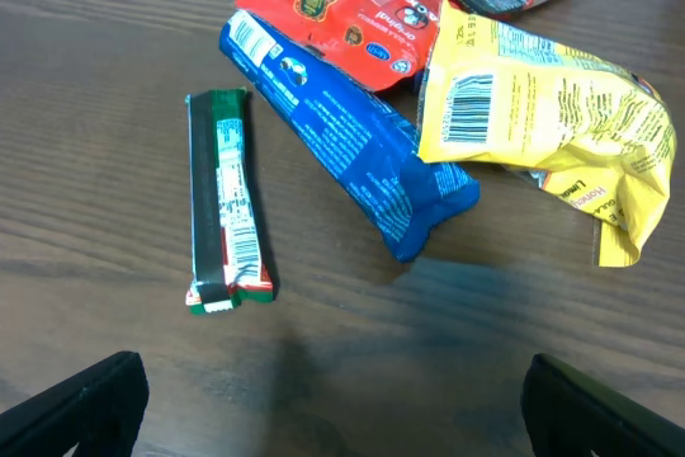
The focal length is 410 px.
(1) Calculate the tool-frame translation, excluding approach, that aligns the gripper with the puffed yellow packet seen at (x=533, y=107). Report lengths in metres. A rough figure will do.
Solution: right 0.09 metres; up 0.04 metres
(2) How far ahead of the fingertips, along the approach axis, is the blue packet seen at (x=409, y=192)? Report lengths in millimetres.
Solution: 103 millimetres
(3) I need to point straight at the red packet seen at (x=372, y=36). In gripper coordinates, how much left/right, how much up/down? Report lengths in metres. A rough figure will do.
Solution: right 0.02 metres; up 0.07 metres
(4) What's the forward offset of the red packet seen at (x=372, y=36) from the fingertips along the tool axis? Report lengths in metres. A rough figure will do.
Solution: 0.17 metres
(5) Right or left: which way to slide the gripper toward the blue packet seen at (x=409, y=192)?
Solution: right
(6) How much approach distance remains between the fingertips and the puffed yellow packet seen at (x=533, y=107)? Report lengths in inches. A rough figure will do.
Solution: 4 inches
